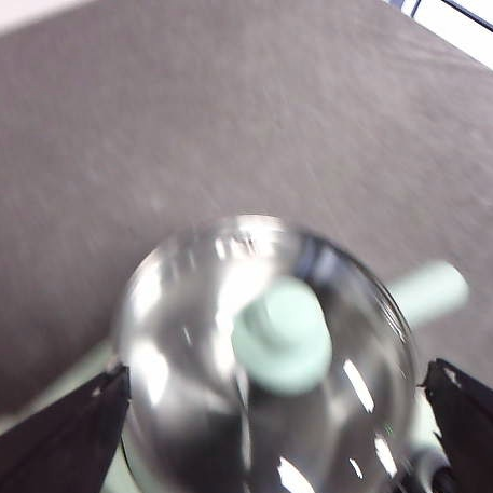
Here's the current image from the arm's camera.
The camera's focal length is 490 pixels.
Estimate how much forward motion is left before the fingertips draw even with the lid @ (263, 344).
About 9 cm
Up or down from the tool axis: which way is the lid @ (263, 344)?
Down
